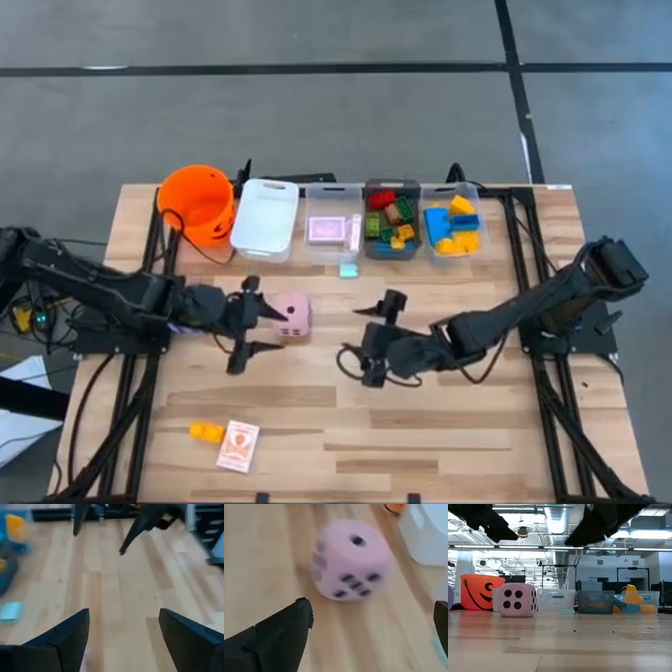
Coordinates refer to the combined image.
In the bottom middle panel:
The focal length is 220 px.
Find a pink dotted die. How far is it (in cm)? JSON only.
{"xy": [349, 560], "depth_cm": 23.9}
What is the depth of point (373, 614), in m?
0.30
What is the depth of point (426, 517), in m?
0.35
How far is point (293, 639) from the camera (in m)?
0.08
